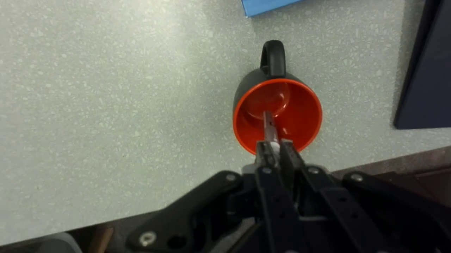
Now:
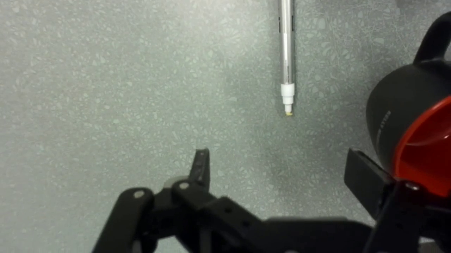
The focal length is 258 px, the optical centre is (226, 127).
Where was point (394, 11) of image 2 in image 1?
[252, 33]
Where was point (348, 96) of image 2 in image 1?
[226, 84]
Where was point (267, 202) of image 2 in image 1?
[171, 157]
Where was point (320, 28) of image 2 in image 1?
[210, 36]
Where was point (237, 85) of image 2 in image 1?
[152, 68]
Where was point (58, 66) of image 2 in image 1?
out of view
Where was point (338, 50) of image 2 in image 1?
[221, 53]
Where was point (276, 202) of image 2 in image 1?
[178, 157]
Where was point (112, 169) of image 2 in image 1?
[40, 126]
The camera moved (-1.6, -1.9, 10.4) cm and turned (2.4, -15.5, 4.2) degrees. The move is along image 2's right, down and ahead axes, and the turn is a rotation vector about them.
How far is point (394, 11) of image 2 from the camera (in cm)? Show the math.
Match in image 1: (252, 33)
Lens distortion: small
Without the rotation = (252, 33) rotated by (-2.4, 15.5, -4.2) degrees = (318, 35)
Shift in x = 318 - 394 = -76 px
Pixels from centre = 318 - 226 = 92 px
Depth = (focal length * move right - pixels from centre * move ahead) / shift = (258 * (-1.6) - 92 * 10.4) / (-76) = (-412.8 - 956.8) / (-76) = -1369.6 / (-76) = 18.0 cm
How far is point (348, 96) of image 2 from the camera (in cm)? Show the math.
Match in image 1: (226, 84)
Lens distortion: small
Without the rotation = (226, 84) rotated by (-2.4, 15.5, -4.2) degrees = (294, 91)
Shift in x = 294 - 348 = -54 px
Pixels from centre = 294 - 226 = 68 px
Depth = (focal length * move right - pixels from centre * move ahead) / shift = (258 * (-1.6) - 68 * 10.4) / (-54) = (-412.8 - 707.2) / (-54) = -1120 / (-54) = 20.7 cm
